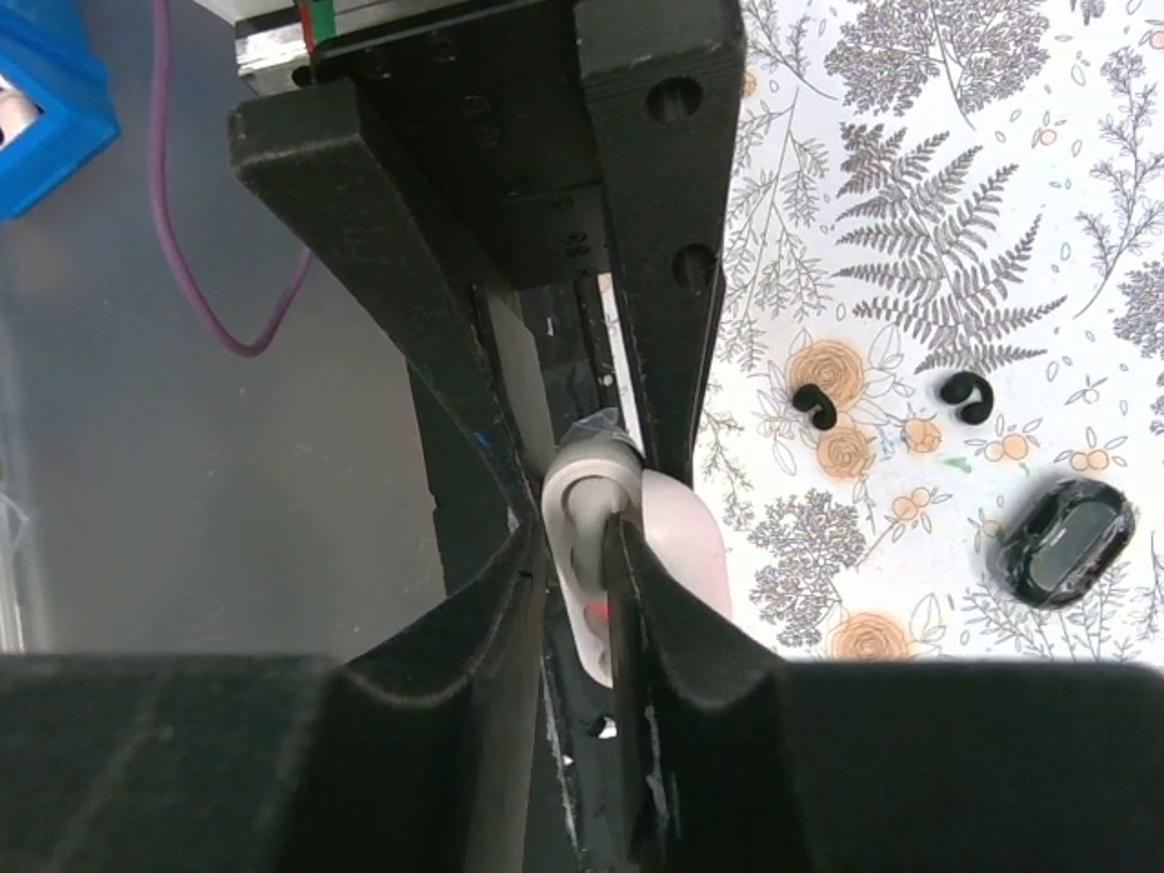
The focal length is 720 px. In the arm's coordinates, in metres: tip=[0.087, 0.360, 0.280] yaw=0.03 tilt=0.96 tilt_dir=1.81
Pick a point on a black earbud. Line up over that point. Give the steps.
Black earbud: at (959, 386)
Spot straight below the gripper: (578, 535)
Error right in the image ≈ 0.120 m
Error up in the image ≈ 0.060 m
Image right, in the arm's axes = (cos(yaw), sin(yaw)) = (cos(0.03), sin(0.03)) = (1.000, 0.030)
Image up, in the arm's axes = (-sin(yaw), cos(yaw)) = (-0.030, 1.000)
Move = error right * image right + error up * image up = 0.120 * (1.000, 0.030) + 0.060 * (-0.030, 1.000) = (0.118, 0.064) m
Target = tip + move = (0.087, 0.360) + (0.118, 0.064) = (0.205, 0.424) m
Distance to move = sqrt(0.118^2 + 0.064^2) = 0.134 m
Lined up already (within 0.02 m)? 0.134 >= 0.02, so no
